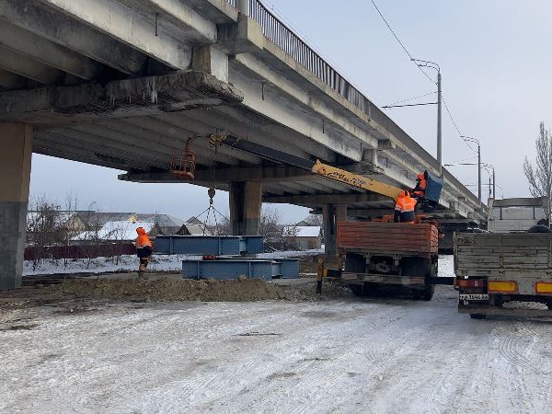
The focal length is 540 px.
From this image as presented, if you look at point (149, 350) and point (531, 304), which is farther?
point (531, 304)

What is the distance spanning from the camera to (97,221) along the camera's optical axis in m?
38.0

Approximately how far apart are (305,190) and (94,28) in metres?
32.2

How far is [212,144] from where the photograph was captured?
14358mm

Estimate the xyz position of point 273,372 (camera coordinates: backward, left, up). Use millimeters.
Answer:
(-6186, 24, -1872)

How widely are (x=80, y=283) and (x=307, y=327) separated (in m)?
7.70

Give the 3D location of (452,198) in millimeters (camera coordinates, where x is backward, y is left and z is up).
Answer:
(-39773, -13065, 650)

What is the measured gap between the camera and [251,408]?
16.3 feet

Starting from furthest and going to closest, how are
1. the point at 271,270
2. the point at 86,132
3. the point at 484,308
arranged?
the point at 86,132, the point at 271,270, the point at 484,308

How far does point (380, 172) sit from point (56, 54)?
50.6ft

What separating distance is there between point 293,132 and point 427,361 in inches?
480

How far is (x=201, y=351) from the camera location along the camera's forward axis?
723 cm

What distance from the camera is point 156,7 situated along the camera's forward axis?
9662 millimetres

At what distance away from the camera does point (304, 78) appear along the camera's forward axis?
48.1ft

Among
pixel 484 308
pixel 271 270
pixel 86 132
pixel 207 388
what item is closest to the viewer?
pixel 207 388

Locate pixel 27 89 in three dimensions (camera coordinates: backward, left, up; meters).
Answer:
(-13.55, 6.03, 2.85)

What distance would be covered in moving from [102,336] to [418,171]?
24618 mm

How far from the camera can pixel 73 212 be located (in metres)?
34.7

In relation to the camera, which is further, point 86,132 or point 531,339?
point 86,132

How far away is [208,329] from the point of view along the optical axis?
347 inches

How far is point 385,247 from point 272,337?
5247 mm

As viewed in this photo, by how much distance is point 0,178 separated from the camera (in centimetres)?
1486

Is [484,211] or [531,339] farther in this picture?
[484,211]
